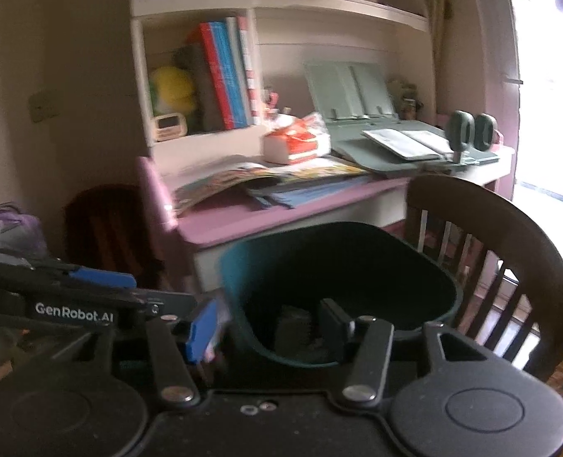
Give the depth of pixel (298, 90) relative to the camera.
a) 225 millimetres b) 969 millimetres c) 467 millimetres d) 108 millimetres
b)
Give the depth of pixel (467, 166) relative to the camera.
a) 5506 millimetres b) 609 millimetres c) 2644 millimetres d) 1269 millimetres
b)
Give the depth of the bin at (234, 270) relative to the camera.
a) 368 millimetres b) 1129 millimetres c) 644 millimetres
a)
Give the depth of pixel (67, 82) relative to the camera.
a) 401 millimetres b) 1046 millimetres c) 648 millimetres
c)
Give the depth of pixel (139, 232) relative to the camera.
a) 1515 millimetres b) 814 millimetres
b)
